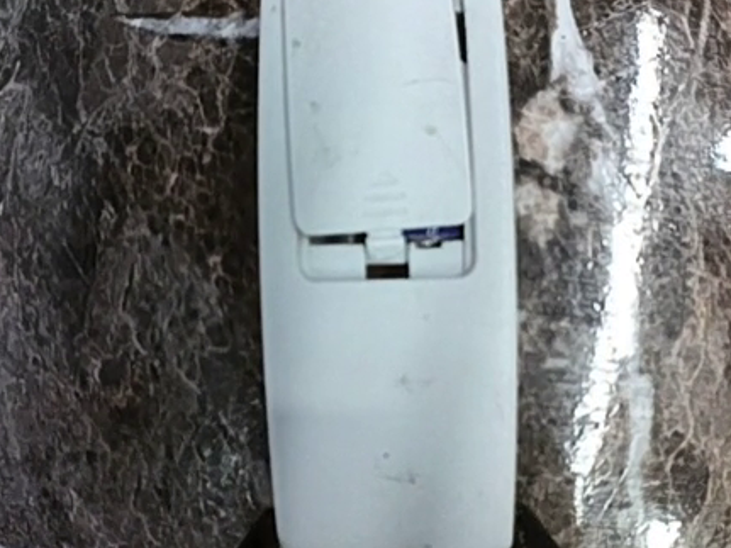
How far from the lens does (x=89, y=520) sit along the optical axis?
4.22 inches

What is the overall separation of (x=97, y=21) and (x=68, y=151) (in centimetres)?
2.7

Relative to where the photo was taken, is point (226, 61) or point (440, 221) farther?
point (226, 61)

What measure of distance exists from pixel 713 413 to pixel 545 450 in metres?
0.034

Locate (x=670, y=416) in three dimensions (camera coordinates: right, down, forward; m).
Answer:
(0.056, 0.027, 0.095)

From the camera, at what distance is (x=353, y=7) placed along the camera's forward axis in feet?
0.246

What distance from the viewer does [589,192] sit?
0.095 m

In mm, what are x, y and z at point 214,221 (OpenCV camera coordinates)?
(-27, -9, 101)

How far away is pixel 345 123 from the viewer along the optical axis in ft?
0.249

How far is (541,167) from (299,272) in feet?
0.151

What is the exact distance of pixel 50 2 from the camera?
0.103m

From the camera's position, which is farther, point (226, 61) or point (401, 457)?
point (226, 61)

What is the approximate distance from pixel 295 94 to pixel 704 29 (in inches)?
3.09

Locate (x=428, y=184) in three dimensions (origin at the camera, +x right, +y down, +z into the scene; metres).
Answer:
(0.008, -0.012, 0.076)

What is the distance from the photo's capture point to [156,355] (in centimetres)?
10.4

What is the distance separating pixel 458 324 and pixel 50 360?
82 millimetres

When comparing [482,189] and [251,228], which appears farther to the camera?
[251,228]

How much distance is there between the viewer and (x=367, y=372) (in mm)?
79

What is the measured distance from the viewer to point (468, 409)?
3.06 inches

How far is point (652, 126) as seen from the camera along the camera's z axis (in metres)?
0.093
